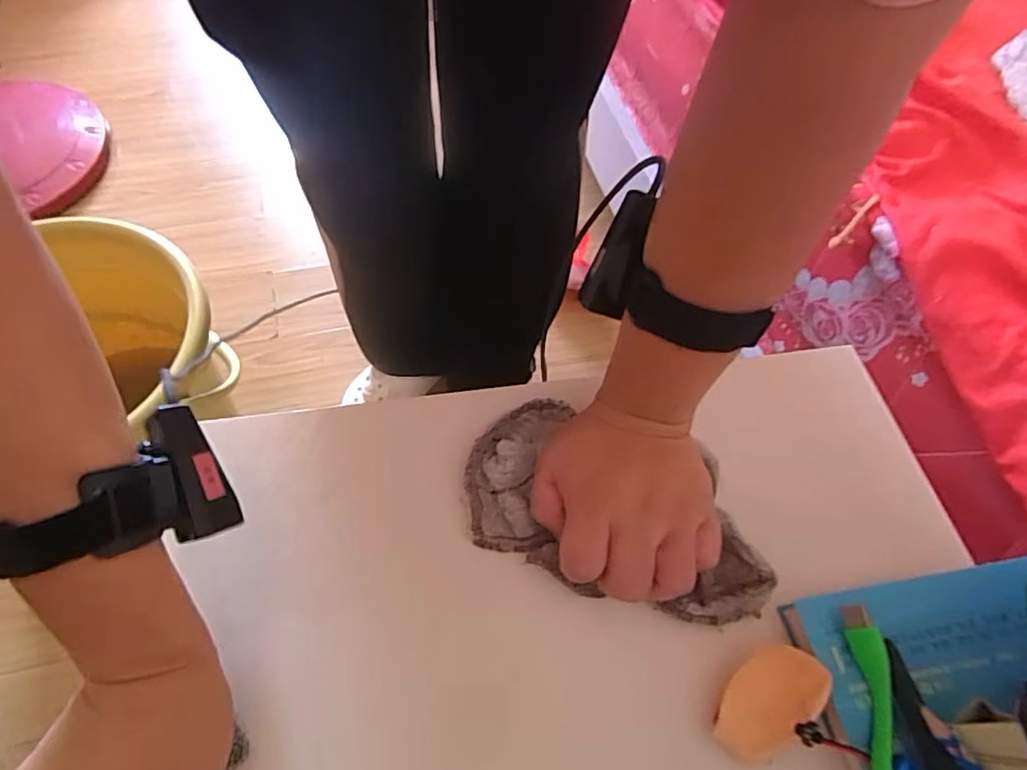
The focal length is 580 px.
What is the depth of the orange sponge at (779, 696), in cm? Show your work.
Opposite edges: (721, 747), (812, 656)
Actual size: about 6.6 cm
Apparent size = sqrt((812 - 721)^2 + (747 - 656)^2) = 129 px
Distance from the camera = focal length * actual size / apparent size = 580 * 6.6 / 129 = 29.7 cm
